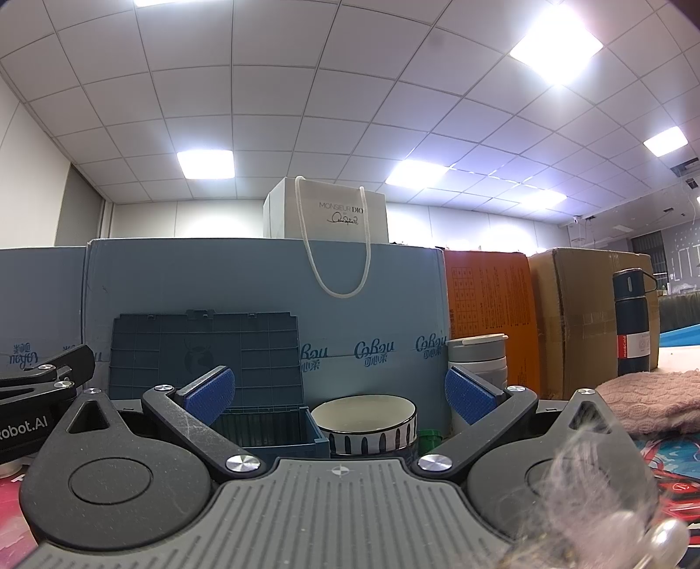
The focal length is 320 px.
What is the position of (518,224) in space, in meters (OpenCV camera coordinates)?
(3.093, -1.130, 4.914)

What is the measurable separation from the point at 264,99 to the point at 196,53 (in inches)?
28.44

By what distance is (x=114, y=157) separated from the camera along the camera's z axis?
2574mm

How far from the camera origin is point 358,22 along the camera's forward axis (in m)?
1.479

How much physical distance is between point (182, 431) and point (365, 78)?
254.4 centimetres

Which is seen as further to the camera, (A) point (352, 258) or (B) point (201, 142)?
(B) point (201, 142)

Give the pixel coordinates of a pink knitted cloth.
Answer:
[648, 400]

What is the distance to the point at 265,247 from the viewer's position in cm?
36.9

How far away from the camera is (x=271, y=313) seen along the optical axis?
33.7 cm

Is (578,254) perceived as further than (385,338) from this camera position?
Yes

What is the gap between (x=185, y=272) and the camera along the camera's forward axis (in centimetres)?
33.3

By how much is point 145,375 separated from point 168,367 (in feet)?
0.090

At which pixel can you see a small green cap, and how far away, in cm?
(429, 439), 33.2 cm

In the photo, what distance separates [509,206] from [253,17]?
452.7 cm

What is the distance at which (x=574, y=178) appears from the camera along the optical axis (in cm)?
340.3

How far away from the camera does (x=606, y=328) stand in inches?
18.17

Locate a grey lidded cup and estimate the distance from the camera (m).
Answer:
(479, 359), 0.370 m

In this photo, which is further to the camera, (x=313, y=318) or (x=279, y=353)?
(x=313, y=318)

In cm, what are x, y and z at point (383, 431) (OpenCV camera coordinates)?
(4.0, 12.4, 26.8)

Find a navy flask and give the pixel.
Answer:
[632, 319]

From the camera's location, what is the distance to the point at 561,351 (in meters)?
0.457
